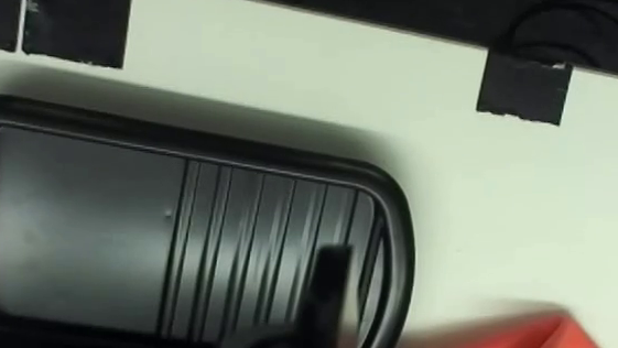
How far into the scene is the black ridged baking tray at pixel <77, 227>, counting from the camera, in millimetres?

Its depth is about 462 mm.

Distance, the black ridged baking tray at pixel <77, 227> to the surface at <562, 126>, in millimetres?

Approximately 276 mm.

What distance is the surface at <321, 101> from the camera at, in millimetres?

Looks like 448 mm.

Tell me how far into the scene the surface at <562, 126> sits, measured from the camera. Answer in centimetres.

Maybe 44.9 cm.

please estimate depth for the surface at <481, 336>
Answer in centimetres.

48.1 cm.

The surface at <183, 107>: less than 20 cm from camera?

No.

